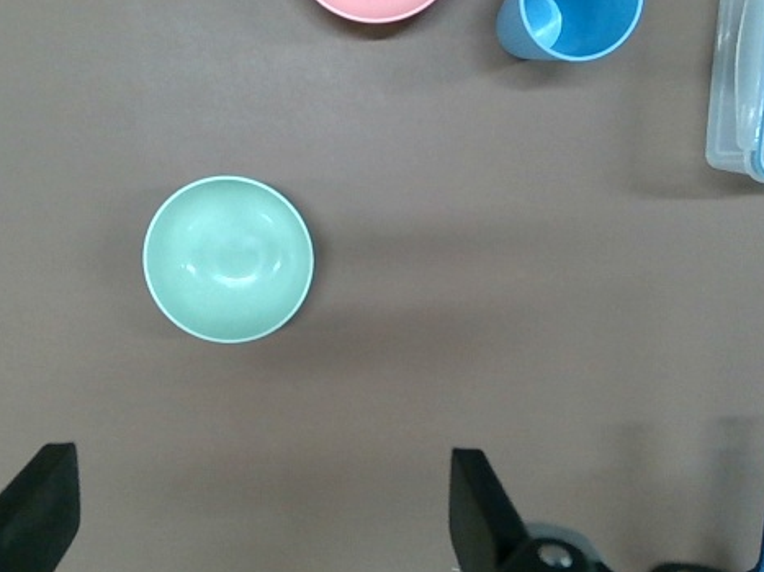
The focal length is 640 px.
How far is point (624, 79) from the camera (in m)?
0.531
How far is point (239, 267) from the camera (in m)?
0.548
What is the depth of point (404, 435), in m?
0.579
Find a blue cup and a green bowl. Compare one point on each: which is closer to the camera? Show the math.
Blue cup: at (575, 4), depth ≈ 48.9 cm
Green bowl: at (229, 257), depth ≈ 54.7 cm
Compare the depths: 48.9 < 54.7
Closer: blue cup
